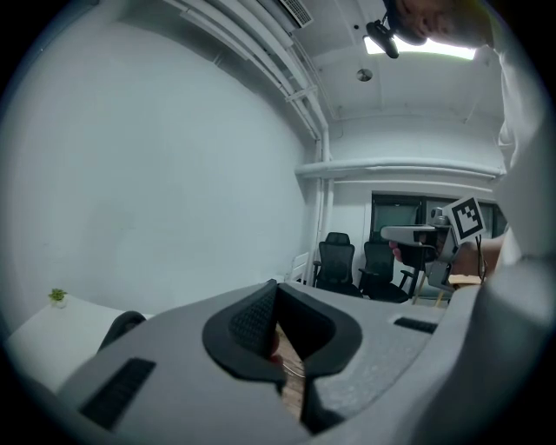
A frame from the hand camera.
the spot at pixel <215, 242> to the spot at pixel <325, 221> straight line (metres) = 1.6
the spot at pixel <258, 111> to the spot at pixel <349, 225> straight line (metres) = 2.1
the spot at pixel <307, 245> to the spot at pixel <201, 174> straight line (metres) = 2.0
the spot at pixel <307, 245> depth (from camera) (metres) = 2.3
deeper of the spot at pixel <349, 225> and the spot at pixel <215, 242> = spot at pixel <349, 225>
the spot at pixel <325, 221> distance to camera (metres) = 2.0
the spot at pixel <258, 111> depth estimate (metres) = 1.3
